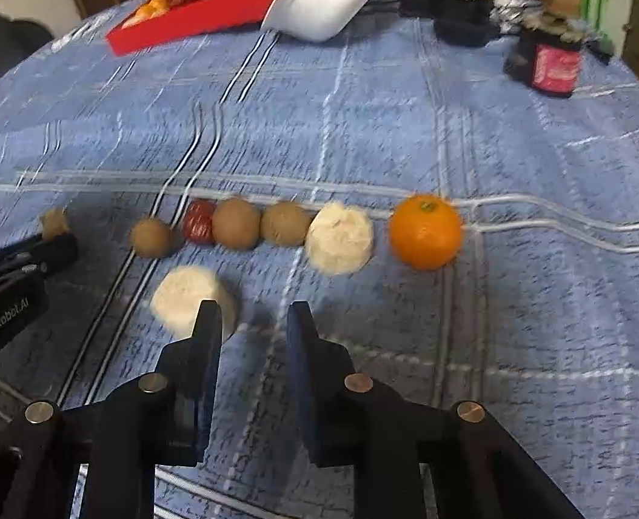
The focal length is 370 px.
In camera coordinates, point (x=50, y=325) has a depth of 15 cm.
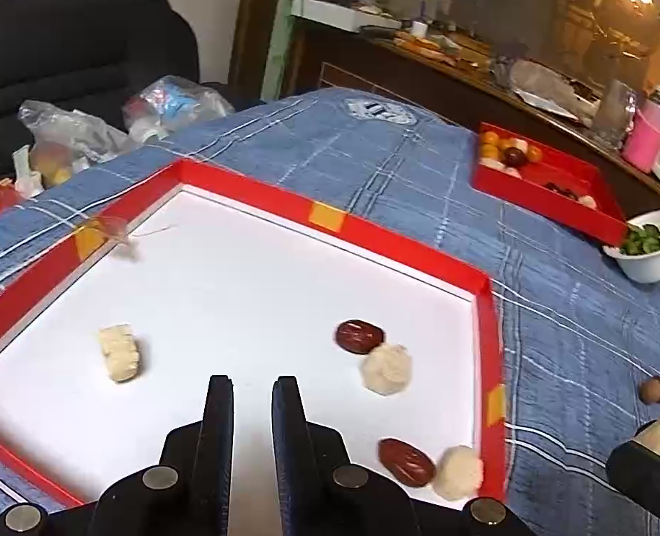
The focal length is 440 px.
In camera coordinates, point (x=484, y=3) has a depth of 100 cm.
